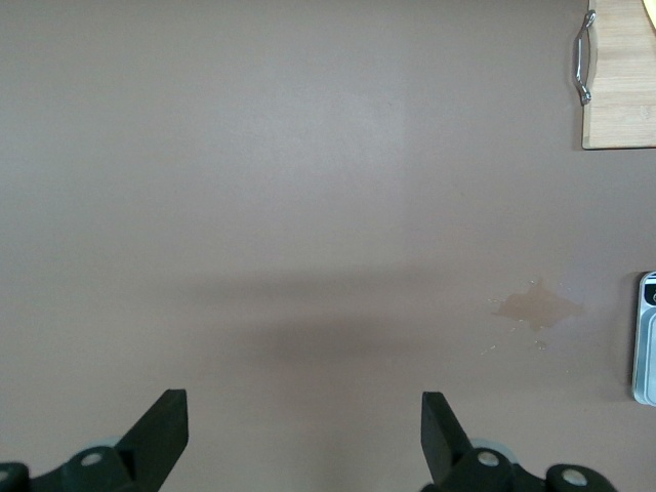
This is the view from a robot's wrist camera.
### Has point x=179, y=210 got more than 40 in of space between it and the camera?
No.

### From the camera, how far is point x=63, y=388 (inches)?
23.2 in.

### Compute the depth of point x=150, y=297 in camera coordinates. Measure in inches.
22.5 in.

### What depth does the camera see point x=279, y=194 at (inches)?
21.8 in.

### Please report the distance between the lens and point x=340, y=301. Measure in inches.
22.7 in.

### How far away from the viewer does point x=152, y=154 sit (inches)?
21.3 in.

